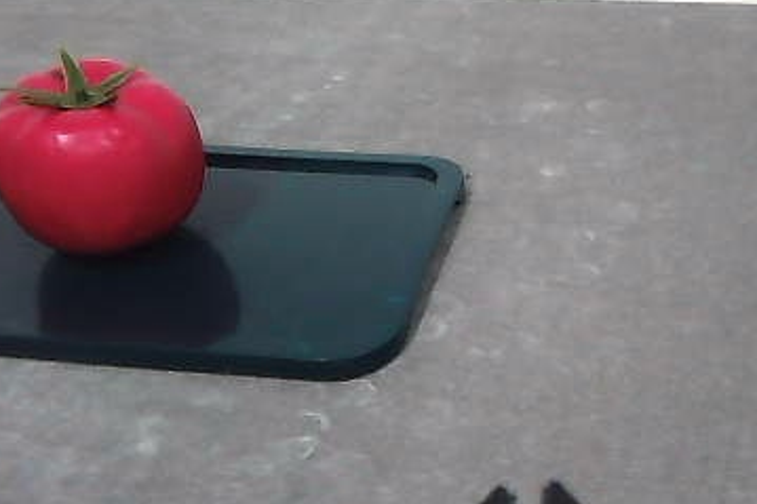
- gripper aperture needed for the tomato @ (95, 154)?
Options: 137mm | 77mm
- 77mm
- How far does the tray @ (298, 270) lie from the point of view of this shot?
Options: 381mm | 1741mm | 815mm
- 381mm
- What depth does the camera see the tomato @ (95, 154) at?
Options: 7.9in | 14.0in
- 14.0in
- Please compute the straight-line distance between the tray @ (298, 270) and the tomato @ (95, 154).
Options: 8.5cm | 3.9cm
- 8.5cm
